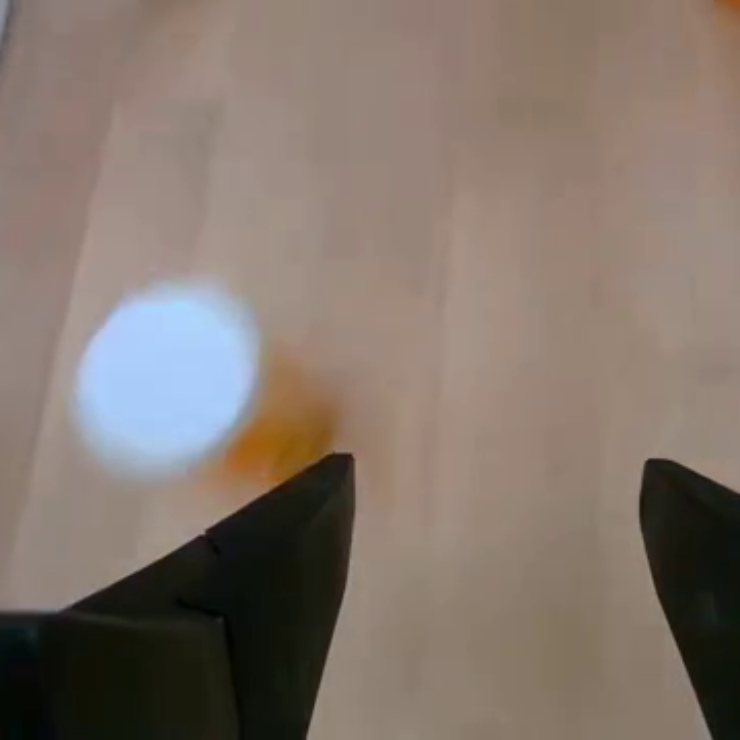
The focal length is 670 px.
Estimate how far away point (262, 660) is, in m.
0.068
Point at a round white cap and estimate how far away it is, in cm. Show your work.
Position in the image: (171, 358)
Edges: (167, 284), (167, 475)
Size in pixels = 475 - 284 = 191 px
True size ≈ 4.5 cm
Depth = focal length × true size / size in pixels = 670 × 4.5 / 191 = 15.8 cm
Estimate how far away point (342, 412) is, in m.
0.212
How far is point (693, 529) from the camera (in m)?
0.086
